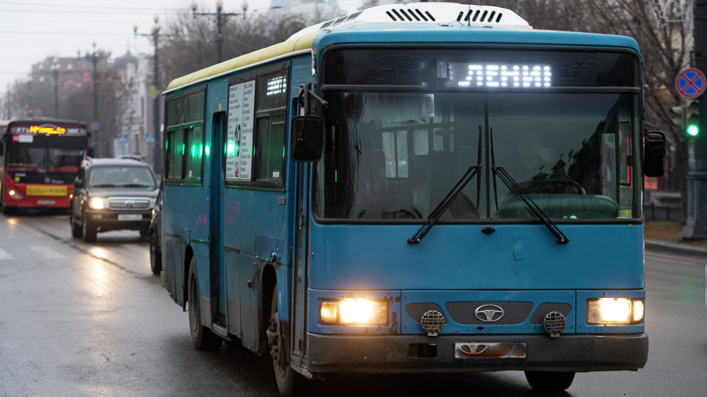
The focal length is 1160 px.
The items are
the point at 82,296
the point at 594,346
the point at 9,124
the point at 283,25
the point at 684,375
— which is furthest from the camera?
the point at 283,25

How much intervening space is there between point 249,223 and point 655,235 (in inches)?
746

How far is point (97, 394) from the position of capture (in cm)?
840

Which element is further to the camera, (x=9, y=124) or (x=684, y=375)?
(x=9, y=124)

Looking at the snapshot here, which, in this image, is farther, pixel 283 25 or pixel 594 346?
pixel 283 25

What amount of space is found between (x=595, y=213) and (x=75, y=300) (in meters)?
9.29

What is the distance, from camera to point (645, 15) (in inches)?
1083

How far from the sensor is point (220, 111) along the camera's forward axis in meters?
9.73

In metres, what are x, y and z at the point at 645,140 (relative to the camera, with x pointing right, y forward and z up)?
(1.82, 7.23, 0.36)

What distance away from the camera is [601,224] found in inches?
277

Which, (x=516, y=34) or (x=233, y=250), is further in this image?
(x=233, y=250)

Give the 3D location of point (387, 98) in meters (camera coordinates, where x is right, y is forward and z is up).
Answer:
(0.20, 6.90, 0.59)

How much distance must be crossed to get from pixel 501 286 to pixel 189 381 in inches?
122

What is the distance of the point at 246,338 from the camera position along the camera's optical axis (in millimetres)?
8730

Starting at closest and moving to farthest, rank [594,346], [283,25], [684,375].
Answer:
1. [594,346]
2. [684,375]
3. [283,25]

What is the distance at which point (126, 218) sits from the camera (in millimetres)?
25955

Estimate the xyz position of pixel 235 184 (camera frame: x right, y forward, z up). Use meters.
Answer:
(-0.93, 9.07, 0.11)

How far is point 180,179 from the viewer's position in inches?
444

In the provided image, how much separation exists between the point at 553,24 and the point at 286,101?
27574 millimetres

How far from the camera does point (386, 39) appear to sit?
6.95 metres

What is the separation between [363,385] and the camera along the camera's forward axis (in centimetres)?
870

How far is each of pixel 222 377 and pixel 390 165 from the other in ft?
10.00

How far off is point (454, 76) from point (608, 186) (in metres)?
1.16
